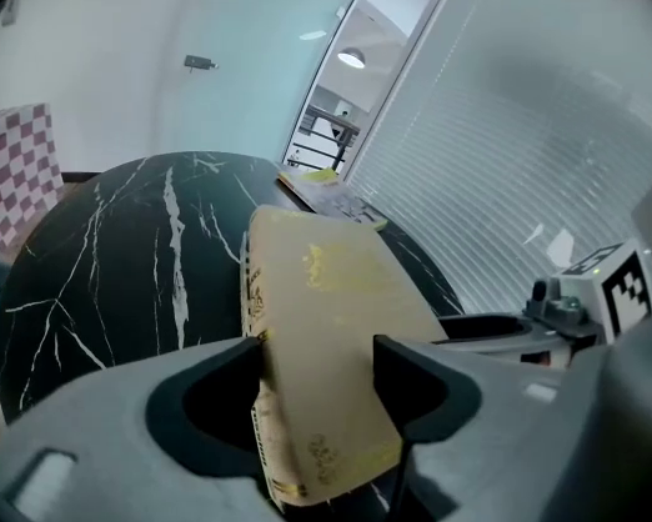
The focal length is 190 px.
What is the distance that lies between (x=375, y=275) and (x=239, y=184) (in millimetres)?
349

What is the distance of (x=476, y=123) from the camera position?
36.6cm

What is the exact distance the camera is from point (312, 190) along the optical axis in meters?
0.442

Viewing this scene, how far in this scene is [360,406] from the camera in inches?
3.28

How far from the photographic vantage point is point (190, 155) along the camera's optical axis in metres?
0.361

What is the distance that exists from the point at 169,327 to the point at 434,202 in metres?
0.640

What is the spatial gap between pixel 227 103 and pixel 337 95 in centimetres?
170.0

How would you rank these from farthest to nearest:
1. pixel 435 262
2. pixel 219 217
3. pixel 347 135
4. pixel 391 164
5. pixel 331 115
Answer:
pixel 347 135, pixel 331 115, pixel 391 164, pixel 435 262, pixel 219 217

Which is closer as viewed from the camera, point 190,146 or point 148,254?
point 148,254

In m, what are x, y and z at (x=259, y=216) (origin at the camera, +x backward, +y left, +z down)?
(-0.138, 0.052, -0.034)

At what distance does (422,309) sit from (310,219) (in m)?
0.118

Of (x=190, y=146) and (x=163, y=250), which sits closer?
(x=163, y=250)

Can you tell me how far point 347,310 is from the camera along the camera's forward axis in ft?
0.385

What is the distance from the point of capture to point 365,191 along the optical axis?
0.726m

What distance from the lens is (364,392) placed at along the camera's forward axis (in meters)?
0.089

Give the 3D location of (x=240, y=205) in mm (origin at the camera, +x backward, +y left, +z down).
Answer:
(-301, 149, -96)

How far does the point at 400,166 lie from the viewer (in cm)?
58.8

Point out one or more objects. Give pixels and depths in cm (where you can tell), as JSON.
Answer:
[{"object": "checkered seat", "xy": [10, 156]}, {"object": "book", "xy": [321, 307], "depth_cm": 11.2}]
